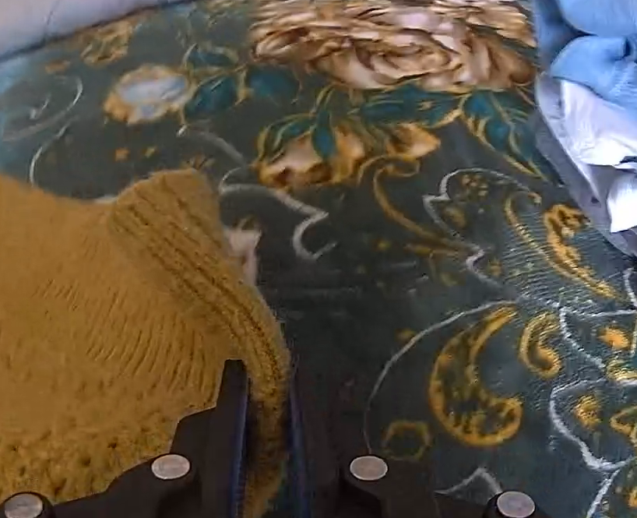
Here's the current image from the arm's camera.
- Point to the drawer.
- not in this picture
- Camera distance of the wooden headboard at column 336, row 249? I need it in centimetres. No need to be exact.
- not found
